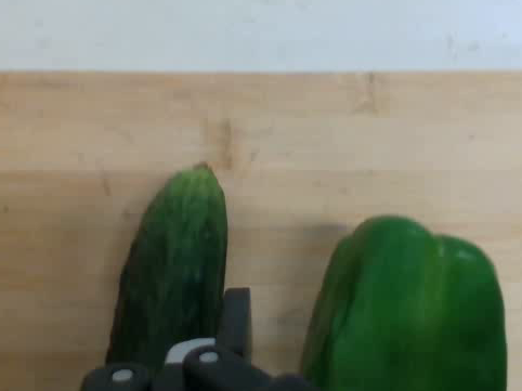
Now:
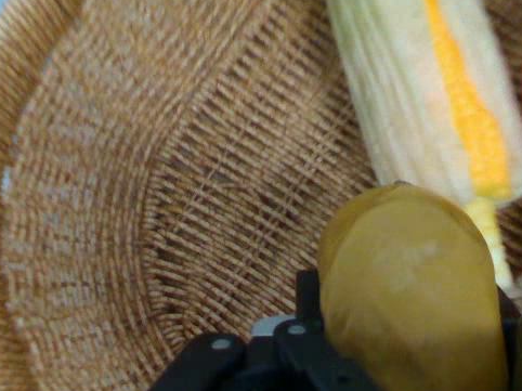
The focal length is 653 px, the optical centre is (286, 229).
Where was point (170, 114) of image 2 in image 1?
out of view
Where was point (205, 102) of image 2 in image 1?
out of view
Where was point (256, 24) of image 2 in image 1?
out of view
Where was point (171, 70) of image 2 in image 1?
out of view
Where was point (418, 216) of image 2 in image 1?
out of view
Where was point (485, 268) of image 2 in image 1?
out of view
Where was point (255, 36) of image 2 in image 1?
out of view
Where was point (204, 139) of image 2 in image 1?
out of view
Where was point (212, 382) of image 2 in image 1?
on the gripper
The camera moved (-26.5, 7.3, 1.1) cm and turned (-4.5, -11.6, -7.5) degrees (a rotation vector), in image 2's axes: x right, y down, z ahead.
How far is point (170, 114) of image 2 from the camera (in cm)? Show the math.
Match in image 1: out of view, so can't triangulate
Estimated depth: about 27.7 cm
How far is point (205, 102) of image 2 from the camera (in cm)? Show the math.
Match in image 1: out of view, so can't triangulate
Estimated depth: about 27.7 cm
